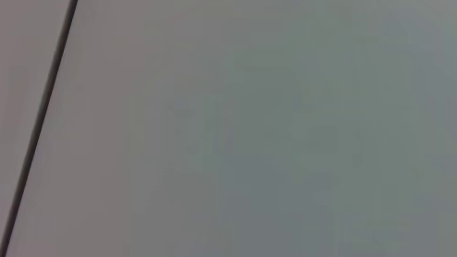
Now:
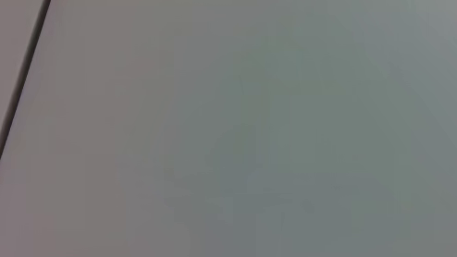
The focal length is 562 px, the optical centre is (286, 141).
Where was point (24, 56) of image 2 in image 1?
[69, 0]
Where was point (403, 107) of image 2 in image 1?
[439, 52]
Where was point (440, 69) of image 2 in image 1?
out of view
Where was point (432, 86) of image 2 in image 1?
out of view
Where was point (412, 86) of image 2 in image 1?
[448, 30]
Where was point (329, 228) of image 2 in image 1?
[363, 170]
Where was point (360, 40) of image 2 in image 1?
out of view
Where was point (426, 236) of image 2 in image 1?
out of view
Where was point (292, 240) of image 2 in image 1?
[327, 181]
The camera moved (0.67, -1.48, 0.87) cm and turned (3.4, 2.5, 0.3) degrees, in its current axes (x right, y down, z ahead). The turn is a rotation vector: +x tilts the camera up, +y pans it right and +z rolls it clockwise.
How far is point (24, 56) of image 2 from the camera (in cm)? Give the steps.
Match in image 1: (69, 0)
Lens distortion: small
Corrected for the turn = (69, 0) rotated by (-3.4, -2.5, -0.3) degrees = (43, 34)
Shift in y = 34 - 56 = -22 px
Pixels from centre = 34 - 141 = -107 px
Depth = (focal length * move down - pixels from centre * move ahead) / shift = (562 * (-1.48) - (-107) * 0.87) / (-22) = (-831.76 - (-93.09)) / (-22) = -738.67 / (-22) = 33.6 cm
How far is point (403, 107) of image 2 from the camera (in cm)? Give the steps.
Match in image 1: (439, 52)
Lens distortion: small
Corrected for the turn = (439, 52) rotated by (-3.4, -2.5, -0.3) degrees = (412, 86)
Shift in y = 86 - 107 = -21 px
Pixels from centre = 86 - 141 = -55 px
Depth = (focal length * move down - pixels from centre * move ahead) / shift = (562 * (-1.48) - (-55) * 0.87) / (-21) = (-831.76 - (-47.85)) / (-21) = -783.91 / (-21) = 37.3 cm
